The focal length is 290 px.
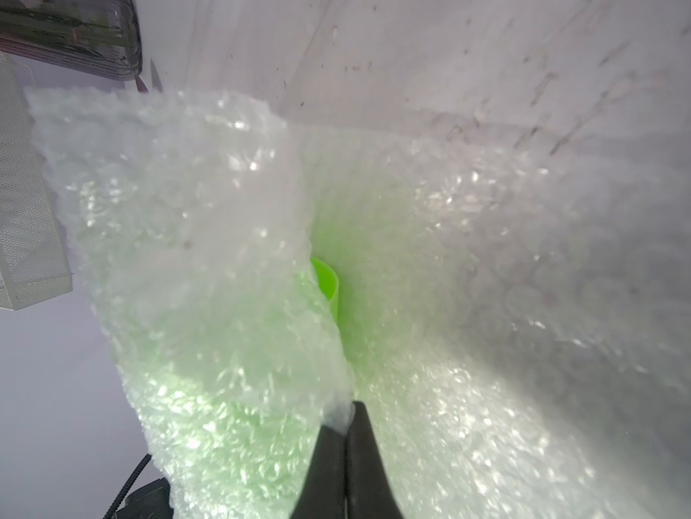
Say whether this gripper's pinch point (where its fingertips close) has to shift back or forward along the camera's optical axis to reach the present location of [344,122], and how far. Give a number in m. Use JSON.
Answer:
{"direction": "forward", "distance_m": 0.026}

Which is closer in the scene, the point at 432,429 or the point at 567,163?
the point at 567,163

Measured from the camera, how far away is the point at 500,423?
9.8cm

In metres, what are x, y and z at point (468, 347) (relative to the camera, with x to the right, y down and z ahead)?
(0.042, 0.028, 0.102)

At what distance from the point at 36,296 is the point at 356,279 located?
1.725 feet

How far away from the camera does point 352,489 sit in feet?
0.206

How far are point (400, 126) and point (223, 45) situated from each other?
160mm

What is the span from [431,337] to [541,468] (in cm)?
4.7

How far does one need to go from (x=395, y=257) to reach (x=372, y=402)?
2.94 inches

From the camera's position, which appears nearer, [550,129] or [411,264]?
[550,129]

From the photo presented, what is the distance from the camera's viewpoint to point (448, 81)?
8.7 cm

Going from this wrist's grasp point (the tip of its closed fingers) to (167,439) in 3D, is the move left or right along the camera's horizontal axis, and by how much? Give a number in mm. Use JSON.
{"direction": "left", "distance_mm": 67}

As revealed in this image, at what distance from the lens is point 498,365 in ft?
0.311

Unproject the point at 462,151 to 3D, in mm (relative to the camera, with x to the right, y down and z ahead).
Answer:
(36, -31, 88)

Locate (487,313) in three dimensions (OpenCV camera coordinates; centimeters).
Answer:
(4.5, 1.6, 9.4)

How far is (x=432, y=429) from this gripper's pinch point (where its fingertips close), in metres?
0.047

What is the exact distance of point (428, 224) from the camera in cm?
10.3

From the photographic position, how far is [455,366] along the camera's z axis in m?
0.107

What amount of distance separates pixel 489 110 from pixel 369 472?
0.091 metres

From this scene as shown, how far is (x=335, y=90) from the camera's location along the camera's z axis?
0.122 metres

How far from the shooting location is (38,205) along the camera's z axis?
1.330 ft

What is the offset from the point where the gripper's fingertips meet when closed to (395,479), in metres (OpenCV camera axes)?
(0.025, 0.053, 0.051)

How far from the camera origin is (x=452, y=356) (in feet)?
0.351

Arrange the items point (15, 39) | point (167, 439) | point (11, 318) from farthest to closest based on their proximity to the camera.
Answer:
point (11, 318) → point (15, 39) → point (167, 439)

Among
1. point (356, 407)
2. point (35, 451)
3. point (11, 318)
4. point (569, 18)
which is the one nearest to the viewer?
point (569, 18)

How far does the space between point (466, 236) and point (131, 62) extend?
48.0 cm

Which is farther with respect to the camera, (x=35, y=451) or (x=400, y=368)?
(x=35, y=451)
